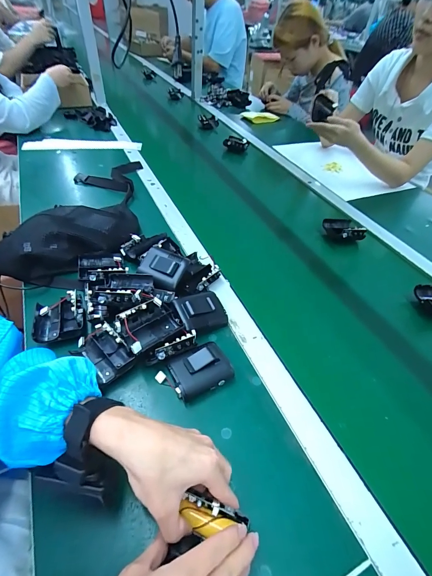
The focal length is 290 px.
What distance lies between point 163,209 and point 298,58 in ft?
3.124

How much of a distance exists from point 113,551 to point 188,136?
133.8 centimetres

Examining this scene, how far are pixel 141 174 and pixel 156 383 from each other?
0.640 metres

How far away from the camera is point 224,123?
1.210 meters

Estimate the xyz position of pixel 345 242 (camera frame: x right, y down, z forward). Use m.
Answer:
(0.295, -0.104, 0.663)

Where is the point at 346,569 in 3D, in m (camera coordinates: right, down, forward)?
(0.128, 0.277, 0.286)

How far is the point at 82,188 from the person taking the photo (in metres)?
0.779

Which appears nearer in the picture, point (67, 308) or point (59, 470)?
point (59, 470)

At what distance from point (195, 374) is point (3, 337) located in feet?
0.739

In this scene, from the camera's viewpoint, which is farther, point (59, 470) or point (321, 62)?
point (321, 62)

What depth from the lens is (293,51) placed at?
1.115m

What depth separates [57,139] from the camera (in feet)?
3.105

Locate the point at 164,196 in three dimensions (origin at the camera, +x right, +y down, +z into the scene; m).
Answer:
(-0.136, -0.241, 0.762)

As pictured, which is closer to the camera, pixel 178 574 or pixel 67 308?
pixel 178 574

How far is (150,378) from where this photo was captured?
0.407 m

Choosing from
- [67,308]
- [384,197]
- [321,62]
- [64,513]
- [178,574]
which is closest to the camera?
[178,574]

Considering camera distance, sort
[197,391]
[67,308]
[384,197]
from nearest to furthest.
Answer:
1. [197,391]
2. [67,308]
3. [384,197]

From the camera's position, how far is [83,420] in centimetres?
26.0

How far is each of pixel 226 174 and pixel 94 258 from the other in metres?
0.695

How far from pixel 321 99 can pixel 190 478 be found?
82.4 centimetres

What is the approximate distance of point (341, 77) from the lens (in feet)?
3.673

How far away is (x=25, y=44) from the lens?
149.3cm

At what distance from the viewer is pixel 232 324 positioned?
481 millimetres
